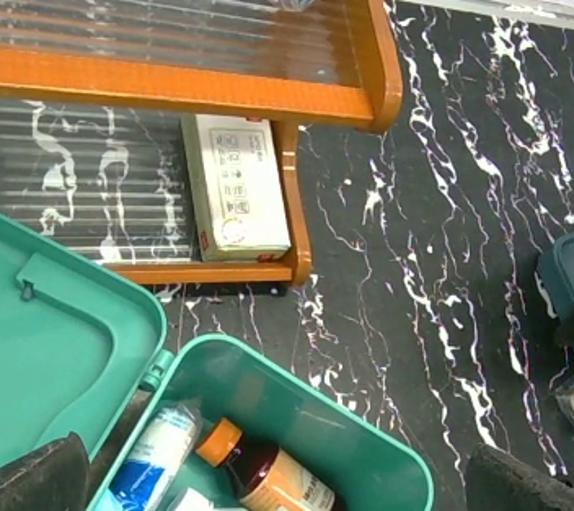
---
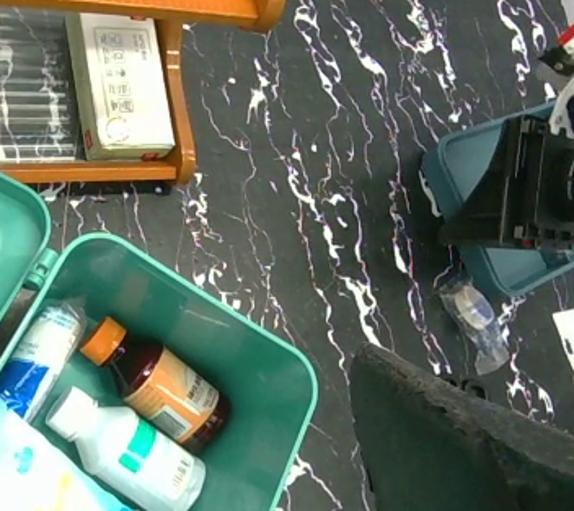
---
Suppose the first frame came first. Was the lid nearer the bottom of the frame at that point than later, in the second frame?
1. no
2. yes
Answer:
2
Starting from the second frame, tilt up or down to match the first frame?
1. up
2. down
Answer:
1
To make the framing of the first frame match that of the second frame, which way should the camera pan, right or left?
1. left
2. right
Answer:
2
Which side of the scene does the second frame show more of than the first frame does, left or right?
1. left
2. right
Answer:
2
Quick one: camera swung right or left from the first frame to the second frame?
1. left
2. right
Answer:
2
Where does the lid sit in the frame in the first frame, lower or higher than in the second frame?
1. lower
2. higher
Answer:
1
